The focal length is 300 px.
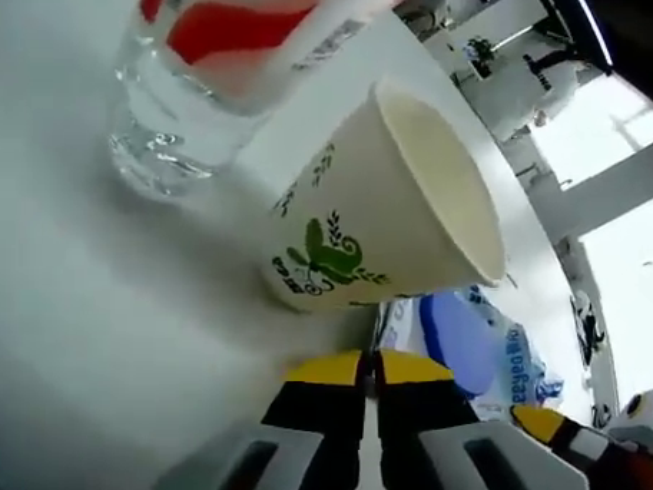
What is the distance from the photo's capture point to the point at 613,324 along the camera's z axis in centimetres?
146.6

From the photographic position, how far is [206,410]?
8.8 centimetres

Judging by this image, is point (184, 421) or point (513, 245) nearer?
point (184, 421)

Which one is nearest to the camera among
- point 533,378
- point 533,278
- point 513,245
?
point 533,378

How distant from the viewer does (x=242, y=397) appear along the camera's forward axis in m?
0.098

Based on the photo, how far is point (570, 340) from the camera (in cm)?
68.7

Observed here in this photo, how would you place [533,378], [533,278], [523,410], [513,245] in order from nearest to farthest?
1. [523,410]
2. [533,378]
3. [513,245]
4. [533,278]

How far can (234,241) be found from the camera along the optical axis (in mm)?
121

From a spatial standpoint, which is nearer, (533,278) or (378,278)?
(378,278)

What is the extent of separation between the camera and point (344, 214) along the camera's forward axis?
0.080m

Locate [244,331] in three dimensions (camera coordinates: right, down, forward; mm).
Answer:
(-32, 33, 110)

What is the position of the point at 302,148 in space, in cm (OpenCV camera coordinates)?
(-1.5, -5.6, 17.0)

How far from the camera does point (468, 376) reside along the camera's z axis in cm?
17.7

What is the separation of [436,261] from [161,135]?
83mm

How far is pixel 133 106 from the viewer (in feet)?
0.222

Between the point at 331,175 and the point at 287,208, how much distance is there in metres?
0.026

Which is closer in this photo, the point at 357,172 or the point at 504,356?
the point at 357,172

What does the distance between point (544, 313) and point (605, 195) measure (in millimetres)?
2717

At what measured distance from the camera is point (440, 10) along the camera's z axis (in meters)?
1.605

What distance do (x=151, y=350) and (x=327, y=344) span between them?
7.7 cm

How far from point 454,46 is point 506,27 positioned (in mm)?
3076

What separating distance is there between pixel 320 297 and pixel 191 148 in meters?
0.066

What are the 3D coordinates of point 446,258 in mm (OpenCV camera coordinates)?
(29, 4, 70)
